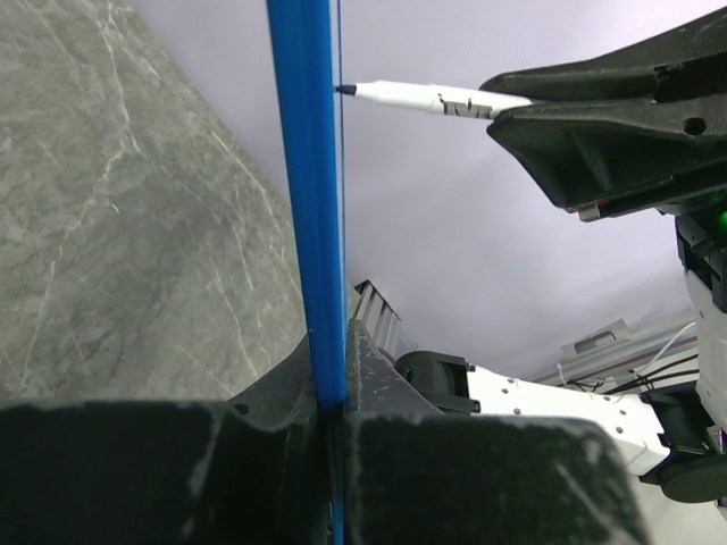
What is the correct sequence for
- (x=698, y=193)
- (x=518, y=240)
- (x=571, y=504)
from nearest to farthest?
(x=571, y=504), (x=698, y=193), (x=518, y=240)

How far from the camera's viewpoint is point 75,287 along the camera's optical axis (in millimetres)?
321

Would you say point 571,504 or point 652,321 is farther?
point 652,321

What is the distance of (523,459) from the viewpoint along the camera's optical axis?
0.03m

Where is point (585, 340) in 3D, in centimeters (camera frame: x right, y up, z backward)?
(36.4, -10.5, -71.9)

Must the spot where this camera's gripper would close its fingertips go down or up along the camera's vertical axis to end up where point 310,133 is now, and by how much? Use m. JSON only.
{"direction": "up", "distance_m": 0.033}

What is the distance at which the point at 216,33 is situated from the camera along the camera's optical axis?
58.0 cm

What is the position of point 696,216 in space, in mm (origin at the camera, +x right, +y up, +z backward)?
(220, 39, -289)

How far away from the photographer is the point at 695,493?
0.41m

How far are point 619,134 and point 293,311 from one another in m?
0.40

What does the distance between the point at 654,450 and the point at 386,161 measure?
44.9cm

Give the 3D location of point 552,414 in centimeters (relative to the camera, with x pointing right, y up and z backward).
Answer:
(17.7, -13.0, -41.0)

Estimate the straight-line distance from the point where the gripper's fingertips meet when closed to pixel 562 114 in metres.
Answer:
0.12

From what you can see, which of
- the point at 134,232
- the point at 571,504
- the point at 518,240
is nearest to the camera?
the point at 571,504

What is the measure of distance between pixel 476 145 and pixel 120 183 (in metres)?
0.42

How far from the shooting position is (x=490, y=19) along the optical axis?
517mm

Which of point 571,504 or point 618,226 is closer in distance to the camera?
point 571,504

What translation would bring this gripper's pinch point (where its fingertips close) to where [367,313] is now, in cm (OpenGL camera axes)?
(1.4, -4.0, -52.3)

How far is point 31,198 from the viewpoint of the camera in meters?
0.33

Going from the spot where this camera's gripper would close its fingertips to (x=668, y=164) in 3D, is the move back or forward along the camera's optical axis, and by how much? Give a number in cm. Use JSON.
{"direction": "forward", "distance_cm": 4.0}

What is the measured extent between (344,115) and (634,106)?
47.1cm

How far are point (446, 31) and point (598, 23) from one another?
168 mm

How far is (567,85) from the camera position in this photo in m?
0.18

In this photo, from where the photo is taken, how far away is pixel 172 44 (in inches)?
22.90

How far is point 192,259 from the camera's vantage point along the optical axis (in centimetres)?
43.2

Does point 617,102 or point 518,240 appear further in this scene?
point 518,240

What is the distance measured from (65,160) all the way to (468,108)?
0.35 metres
